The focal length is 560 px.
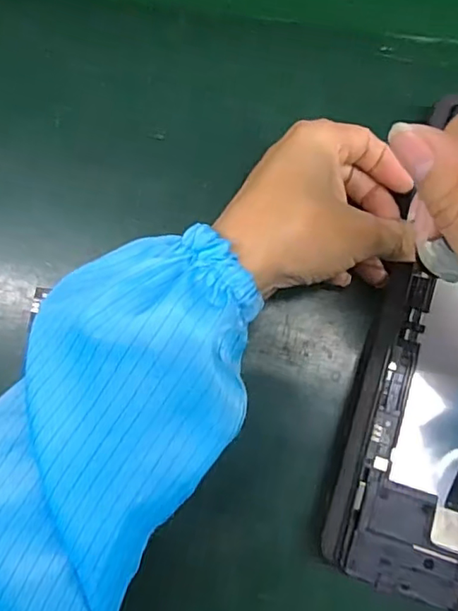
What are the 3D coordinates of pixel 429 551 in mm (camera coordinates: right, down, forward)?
(91, 109, 266)

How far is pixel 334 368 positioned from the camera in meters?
0.302

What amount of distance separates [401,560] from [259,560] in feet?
0.222

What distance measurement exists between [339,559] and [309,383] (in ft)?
0.264

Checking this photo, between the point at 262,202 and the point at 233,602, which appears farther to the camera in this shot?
the point at 233,602

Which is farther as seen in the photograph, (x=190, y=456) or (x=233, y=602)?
(x=233, y=602)

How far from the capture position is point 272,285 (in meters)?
0.241

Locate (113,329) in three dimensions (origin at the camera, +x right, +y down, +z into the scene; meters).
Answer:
(-0.043, 0.007, 0.212)

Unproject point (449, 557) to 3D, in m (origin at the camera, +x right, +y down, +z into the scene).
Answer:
(0.100, 0.111, 0.265)

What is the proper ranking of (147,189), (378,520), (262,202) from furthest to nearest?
(147,189) → (378,520) → (262,202)

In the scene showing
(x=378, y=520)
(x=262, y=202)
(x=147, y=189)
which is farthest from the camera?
(x=147, y=189)

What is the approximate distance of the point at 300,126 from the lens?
25.6cm

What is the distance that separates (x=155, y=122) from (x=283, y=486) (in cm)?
20.9

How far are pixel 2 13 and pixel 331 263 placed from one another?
263 millimetres

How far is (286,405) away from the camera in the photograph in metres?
0.300

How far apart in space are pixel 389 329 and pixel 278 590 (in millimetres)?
136

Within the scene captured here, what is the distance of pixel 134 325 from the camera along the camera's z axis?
0.209 m

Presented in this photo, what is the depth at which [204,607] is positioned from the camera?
28.7cm

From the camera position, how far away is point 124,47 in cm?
32.1

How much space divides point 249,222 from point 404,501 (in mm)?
148

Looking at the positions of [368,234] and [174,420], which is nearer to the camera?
[174,420]

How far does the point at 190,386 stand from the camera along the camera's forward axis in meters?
0.209

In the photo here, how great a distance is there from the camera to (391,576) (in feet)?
0.873
